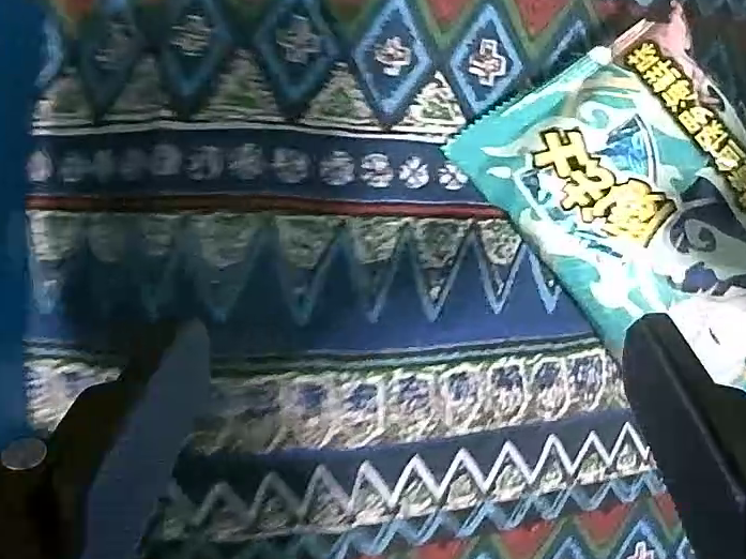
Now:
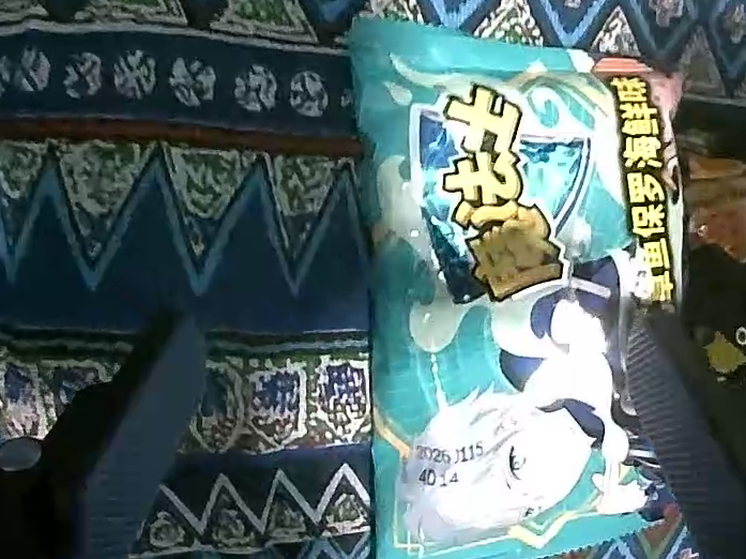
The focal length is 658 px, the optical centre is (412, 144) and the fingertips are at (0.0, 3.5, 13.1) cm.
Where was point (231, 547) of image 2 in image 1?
[326, 527]
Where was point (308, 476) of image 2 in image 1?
[387, 466]
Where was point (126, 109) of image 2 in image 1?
[241, 188]
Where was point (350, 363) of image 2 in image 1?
[417, 375]
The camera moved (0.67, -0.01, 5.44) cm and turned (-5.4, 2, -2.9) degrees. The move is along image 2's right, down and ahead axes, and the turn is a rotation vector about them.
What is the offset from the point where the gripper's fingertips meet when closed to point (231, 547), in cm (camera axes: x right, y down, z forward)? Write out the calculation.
Match in image 1: (326, 527)
Lens distortion: too large to triangulate
Depth by eye ≈ 14.8 cm
Right of the camera ≈ -4.9 cm
Down from the camera ≈ 10.8 cm
Offset = (right, down, depth) − fingertips = (-4.9, 10.8, 14.8) − (0.0, 3.5, 13.1) = (-4.9, 7.3, 1.7) cm
Between the fingers? no
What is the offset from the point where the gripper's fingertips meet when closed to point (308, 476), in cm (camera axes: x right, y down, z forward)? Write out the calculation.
Match in image 1: (387, 466)
Lens distortion: significant, but it mostly cancels in the depth
With the camera's turn undone = (387, 466) rotated by (5.4, -2, 2.9) degrees = (351, 391)
Parallax in y = 391 − 476 = -85 px
Pixels from centre = 391 − 144 = 247 px
Depth = (focal length × move down − pixels from centre × move ahead) ÷ parallax = (658 × (-0.01) − 247 × 5.44) ÷ (-85) = (-6.58 − 1343.68) ÷ (-85) = -1350.26 ÷ (-85) = 15.9 cm
Right of the camera ≈ -2.8 cm
Down from the camera ≈ 8.9 cm
Offset = (right, down, depth) − fingertips = (-2.8, 8.9, 15.9) − (0.0, 3.5, 13.1) = (-2.8, 5.4, 2.8) cm
Between the fingers? no
